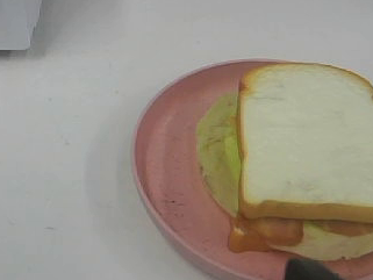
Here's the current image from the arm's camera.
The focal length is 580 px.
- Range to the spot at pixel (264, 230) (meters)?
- Around 0.382m.
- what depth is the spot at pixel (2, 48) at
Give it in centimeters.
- Around 51.0cm.
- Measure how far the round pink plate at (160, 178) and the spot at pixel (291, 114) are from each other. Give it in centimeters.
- Around 10.5cm.
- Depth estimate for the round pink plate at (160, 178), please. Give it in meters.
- Around 0.437m.
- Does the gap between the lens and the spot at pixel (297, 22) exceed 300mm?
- Yes.
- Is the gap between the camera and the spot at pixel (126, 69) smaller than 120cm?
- Yes.
